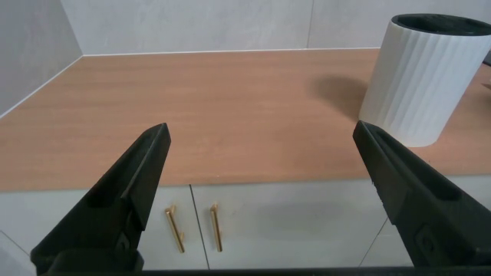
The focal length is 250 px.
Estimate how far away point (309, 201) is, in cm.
46.5
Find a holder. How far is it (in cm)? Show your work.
Position in the image: (425, 77)
Edge pixels: (381, 47), (462, 93)
Size in pixels = sqrt((462 - 381)^2 + (93 - 47)^2) = 93 px
Physical size ≈ 14.4 cm
Depth = focal length * physical size / size in pixels = 250 * 14.4 / 93 = 38.7 cm
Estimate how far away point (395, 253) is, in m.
0.636
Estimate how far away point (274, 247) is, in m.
0.582
